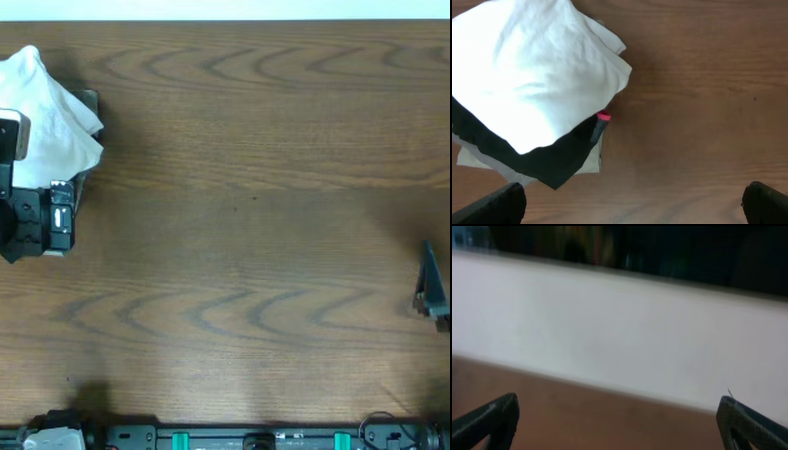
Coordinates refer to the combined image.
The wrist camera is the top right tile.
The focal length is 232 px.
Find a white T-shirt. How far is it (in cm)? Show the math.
Pixel: (528, 69)
Edges: (475, 7), (586, 117)
Size in the image = √((586 − 475)² + (117 − 7)²) = 156 px
True size ≈ 18.1 cm
Depth = focal length × true size ÷ size in the image = 232 × 18.1 ÷ 156 = 26.9 cm
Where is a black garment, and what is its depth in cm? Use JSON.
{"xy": [548, 158], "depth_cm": 31.1}
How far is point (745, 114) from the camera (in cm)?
44.8
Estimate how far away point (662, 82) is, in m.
0.47
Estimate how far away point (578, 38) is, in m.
0.31
